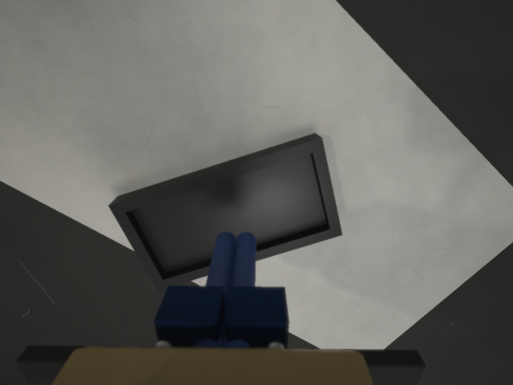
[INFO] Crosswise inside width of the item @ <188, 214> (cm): 5.6
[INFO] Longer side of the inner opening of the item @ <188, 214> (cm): 12.1
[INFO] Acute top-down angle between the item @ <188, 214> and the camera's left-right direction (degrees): 17
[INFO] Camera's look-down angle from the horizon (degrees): 67
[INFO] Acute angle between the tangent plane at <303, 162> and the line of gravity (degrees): 90
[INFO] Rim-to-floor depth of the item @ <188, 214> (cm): 0.8
